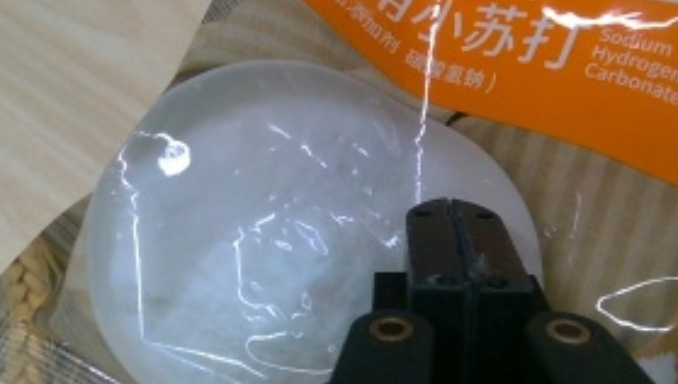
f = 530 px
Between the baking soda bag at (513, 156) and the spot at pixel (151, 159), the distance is 85 millimeters.
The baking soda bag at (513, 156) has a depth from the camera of 132 millimeters.
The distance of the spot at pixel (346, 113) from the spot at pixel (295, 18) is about 51 millimeters.
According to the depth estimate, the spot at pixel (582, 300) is 106 millimeters from the camera.
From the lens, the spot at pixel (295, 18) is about 154 millimeters away.
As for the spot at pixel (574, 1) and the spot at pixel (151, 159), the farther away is the spot at pixel (574, 1).
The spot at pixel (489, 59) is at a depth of 144 millimeters.
